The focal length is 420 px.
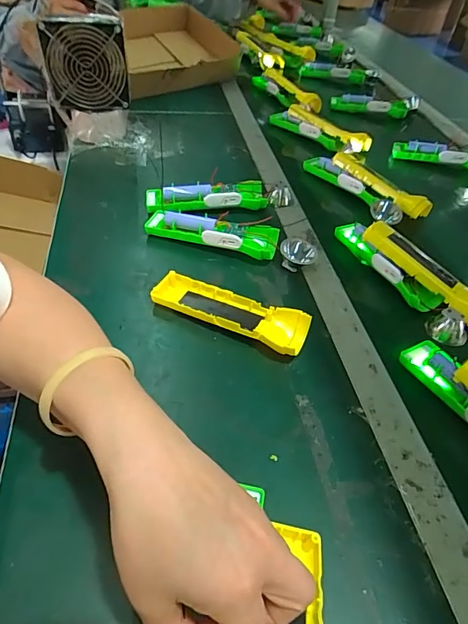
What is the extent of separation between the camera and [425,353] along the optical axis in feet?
1.40

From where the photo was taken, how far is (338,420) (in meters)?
0.37

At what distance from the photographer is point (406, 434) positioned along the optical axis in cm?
36.7

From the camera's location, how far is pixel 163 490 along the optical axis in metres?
0.20

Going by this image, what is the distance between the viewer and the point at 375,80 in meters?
1.07

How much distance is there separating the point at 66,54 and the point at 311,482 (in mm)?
676

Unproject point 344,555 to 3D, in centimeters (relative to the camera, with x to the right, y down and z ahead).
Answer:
(7.8, 17.0, 29.6)

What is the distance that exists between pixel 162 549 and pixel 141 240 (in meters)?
0.40

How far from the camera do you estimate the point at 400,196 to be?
2.055 feet

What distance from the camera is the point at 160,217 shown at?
536 mm

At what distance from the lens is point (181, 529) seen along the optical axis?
19.3 centimetres

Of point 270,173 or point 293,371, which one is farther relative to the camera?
point 270,173

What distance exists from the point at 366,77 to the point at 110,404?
1.12 m

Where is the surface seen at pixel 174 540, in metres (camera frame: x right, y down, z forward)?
(-0.027, 0.103, 0.191)

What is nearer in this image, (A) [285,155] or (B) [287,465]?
(B) [287,465]

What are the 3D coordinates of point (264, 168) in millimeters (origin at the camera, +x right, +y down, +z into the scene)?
(49, -234, 689)

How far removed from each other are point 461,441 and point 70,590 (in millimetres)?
358

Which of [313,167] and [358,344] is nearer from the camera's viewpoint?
[358,344]

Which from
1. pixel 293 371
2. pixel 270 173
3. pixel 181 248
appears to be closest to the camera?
pixel 293 371

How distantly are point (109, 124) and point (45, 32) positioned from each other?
14.4 cm

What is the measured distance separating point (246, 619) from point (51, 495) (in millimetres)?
179

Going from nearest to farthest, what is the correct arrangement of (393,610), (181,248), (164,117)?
(393,610), (181,248), (164,117)

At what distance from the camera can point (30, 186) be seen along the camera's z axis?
2.556 ft
